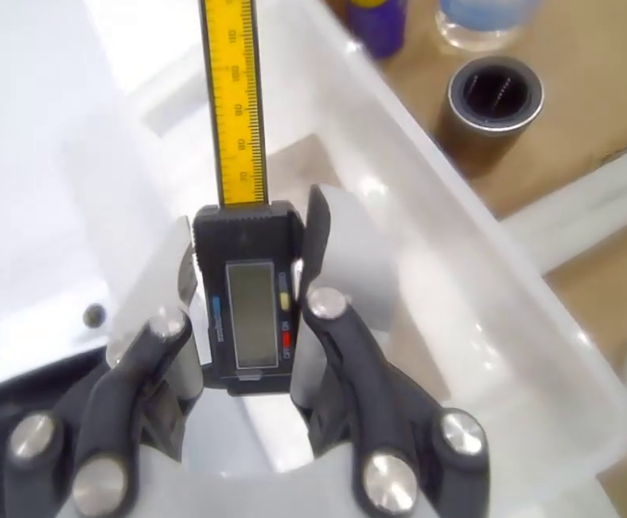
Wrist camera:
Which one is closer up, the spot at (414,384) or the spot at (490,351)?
The spot at (414,384)
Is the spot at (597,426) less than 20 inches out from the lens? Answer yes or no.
Yes
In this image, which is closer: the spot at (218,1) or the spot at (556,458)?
The spot at (218,1)
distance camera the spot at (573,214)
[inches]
11 inches
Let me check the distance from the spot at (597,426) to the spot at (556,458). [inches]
3 inches
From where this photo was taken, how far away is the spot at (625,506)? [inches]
10 inches
